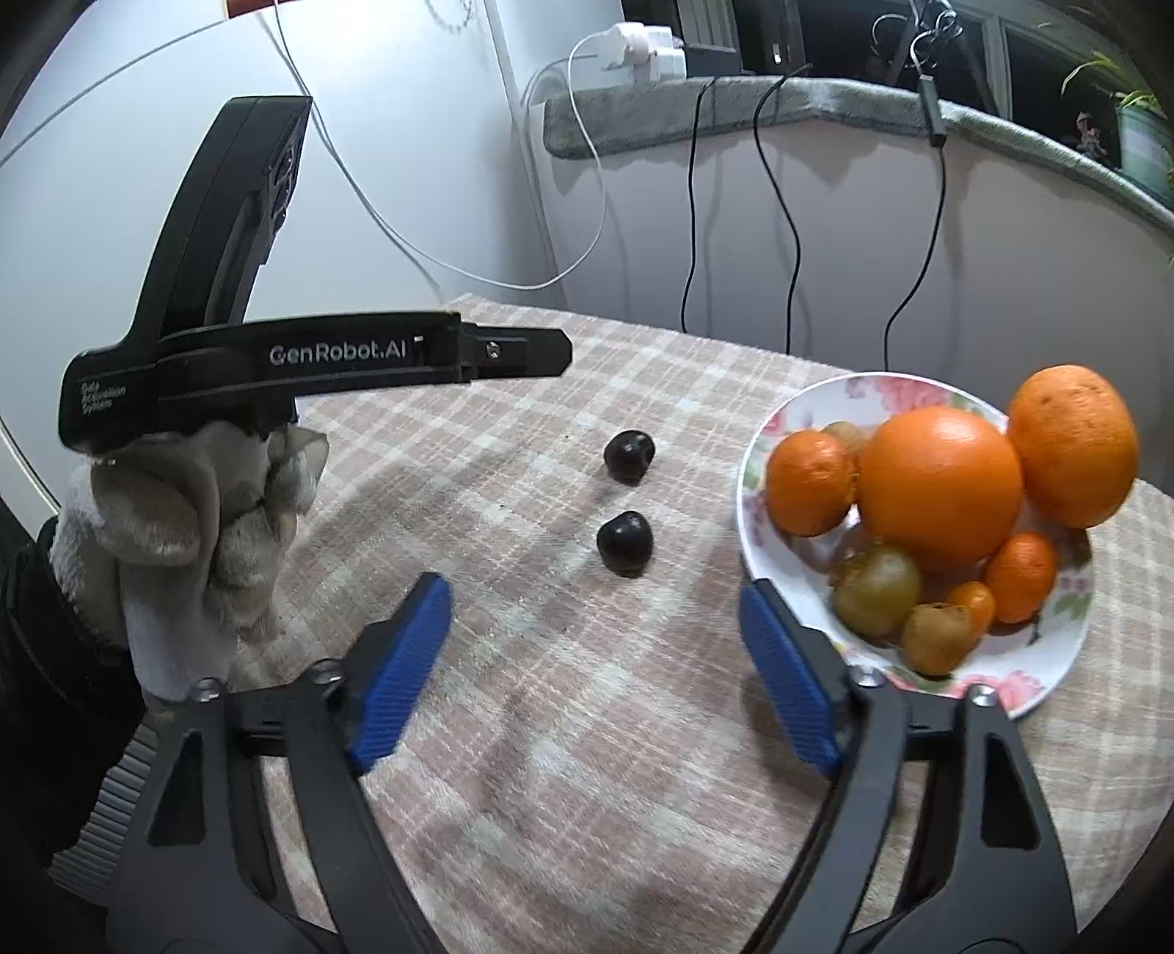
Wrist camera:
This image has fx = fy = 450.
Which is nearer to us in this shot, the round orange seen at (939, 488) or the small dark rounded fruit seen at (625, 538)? The round orange sits closer.
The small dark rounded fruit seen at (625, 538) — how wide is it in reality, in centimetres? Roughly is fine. I'd estimate 2 centimetres.
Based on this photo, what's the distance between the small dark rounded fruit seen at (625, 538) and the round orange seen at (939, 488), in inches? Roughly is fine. Estimated: 5 inches.
